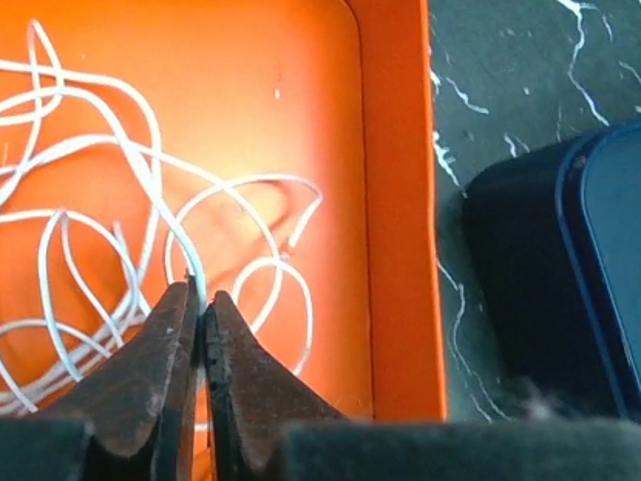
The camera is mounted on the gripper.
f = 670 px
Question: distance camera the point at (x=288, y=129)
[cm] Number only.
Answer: 23.1

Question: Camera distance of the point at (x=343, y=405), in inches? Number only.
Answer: 9.1

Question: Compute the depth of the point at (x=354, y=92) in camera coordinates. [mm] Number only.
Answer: 238

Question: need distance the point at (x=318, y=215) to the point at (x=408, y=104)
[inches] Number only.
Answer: 2.1

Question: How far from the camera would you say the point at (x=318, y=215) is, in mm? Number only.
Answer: 232

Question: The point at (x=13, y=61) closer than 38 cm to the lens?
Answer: Yes.

